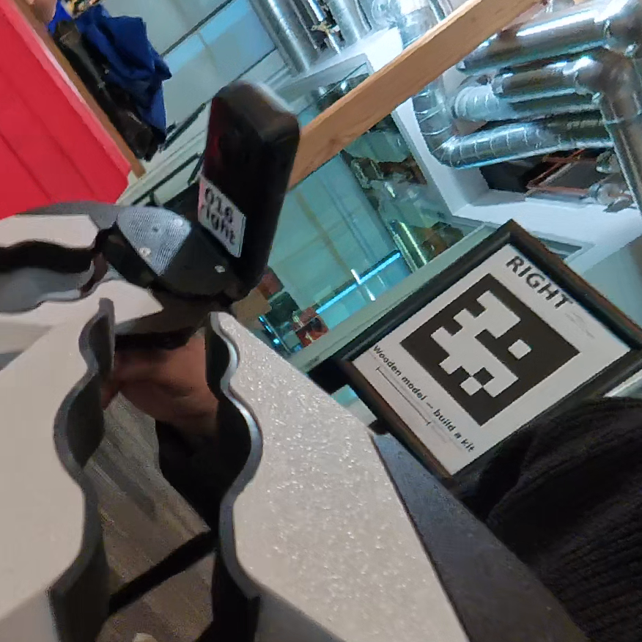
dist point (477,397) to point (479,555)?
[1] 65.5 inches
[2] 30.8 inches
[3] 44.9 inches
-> 2
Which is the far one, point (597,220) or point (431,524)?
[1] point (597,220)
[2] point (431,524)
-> 1
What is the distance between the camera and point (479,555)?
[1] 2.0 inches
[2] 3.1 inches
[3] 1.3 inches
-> 2
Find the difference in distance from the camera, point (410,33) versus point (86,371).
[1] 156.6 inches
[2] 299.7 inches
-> 1
